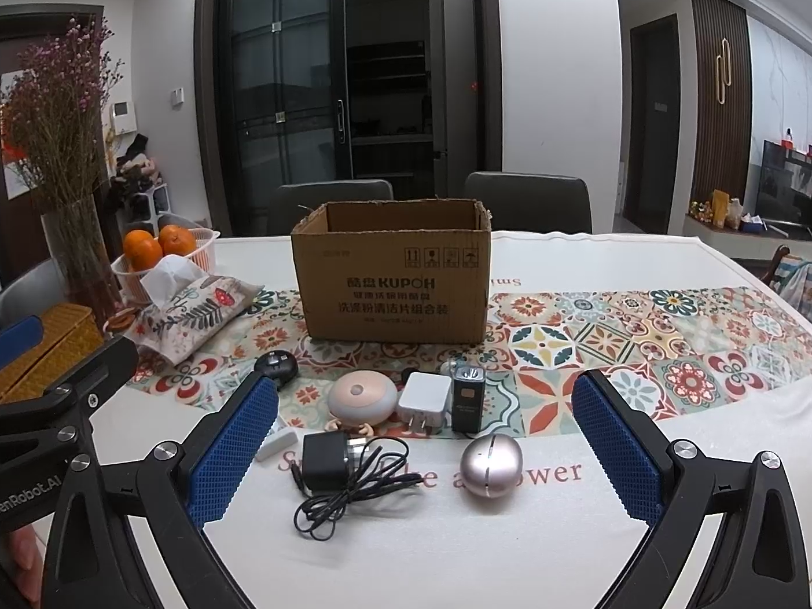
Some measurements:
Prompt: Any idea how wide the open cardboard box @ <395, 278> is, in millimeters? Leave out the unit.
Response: 232

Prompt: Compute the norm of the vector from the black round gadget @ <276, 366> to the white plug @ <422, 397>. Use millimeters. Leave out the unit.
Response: 170

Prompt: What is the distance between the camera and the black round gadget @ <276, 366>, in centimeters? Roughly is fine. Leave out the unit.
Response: 37

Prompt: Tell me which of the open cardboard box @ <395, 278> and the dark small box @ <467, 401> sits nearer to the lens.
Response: dark small box

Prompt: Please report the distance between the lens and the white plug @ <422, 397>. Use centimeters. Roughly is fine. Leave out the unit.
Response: 33

